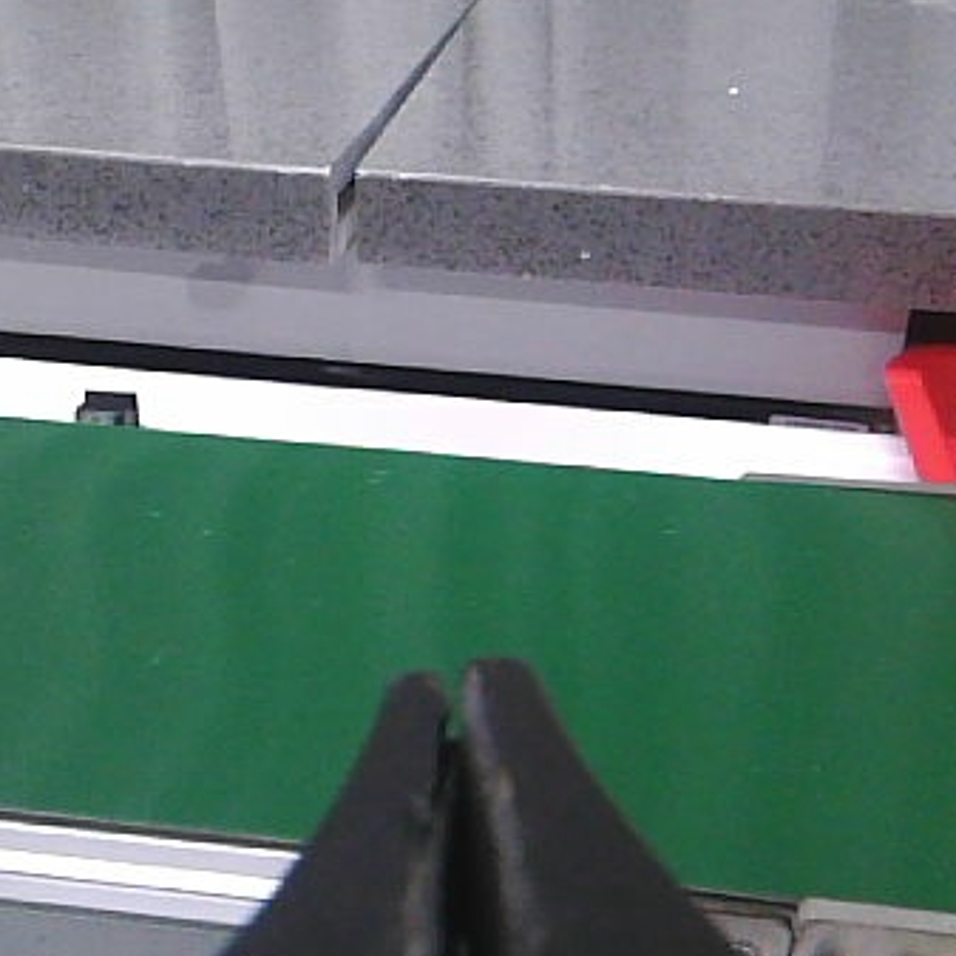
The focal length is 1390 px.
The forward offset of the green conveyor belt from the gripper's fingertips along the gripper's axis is 161 millimetres.
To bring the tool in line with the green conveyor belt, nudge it right.
